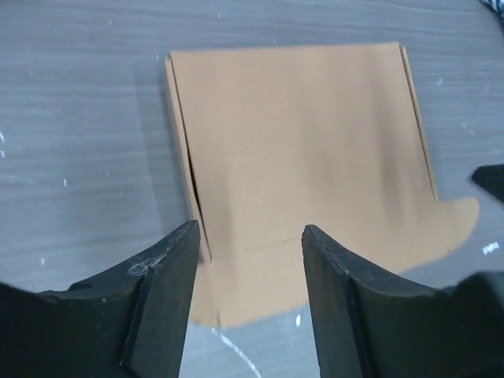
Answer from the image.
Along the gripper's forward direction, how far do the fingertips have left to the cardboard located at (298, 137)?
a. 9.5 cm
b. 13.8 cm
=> b.
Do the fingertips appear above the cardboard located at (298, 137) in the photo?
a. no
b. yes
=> a.
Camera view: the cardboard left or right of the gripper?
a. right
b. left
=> a.
